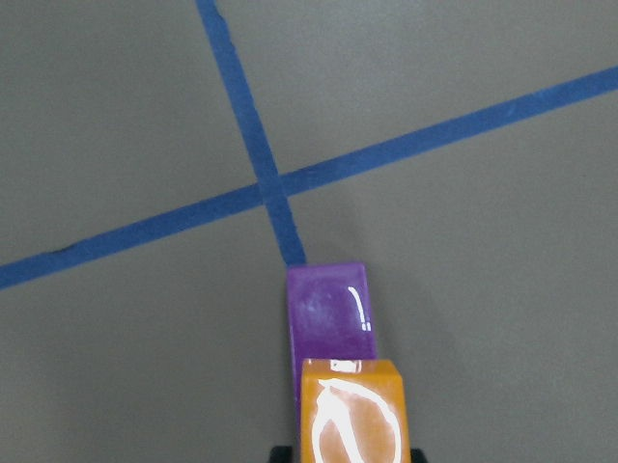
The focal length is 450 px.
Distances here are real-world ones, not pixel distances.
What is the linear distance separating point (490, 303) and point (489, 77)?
10.0 centimetres

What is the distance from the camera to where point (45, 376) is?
198 millimetres

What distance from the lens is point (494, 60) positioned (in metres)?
0.197

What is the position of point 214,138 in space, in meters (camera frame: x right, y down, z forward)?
(-0.042, -0.041, 0.198)

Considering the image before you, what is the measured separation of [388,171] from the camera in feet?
0.646

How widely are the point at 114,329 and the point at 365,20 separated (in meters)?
0.176

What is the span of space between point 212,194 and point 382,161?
76 mm

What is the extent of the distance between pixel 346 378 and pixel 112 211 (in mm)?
127

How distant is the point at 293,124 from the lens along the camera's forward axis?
198 mm

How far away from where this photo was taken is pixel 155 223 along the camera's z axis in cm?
19.8

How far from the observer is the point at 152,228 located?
0.198 meters

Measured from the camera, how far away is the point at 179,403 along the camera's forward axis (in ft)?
0.647

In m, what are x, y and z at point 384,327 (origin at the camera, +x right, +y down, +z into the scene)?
(0.033, 0.043, 0.196)

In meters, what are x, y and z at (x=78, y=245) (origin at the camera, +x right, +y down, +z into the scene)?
(-0.103, 0.007, 0.198)

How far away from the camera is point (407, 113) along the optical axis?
0.647 ft

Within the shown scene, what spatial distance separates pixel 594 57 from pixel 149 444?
0.261 meters

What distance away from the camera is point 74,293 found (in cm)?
19.8

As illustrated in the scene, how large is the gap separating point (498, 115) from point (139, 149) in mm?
159
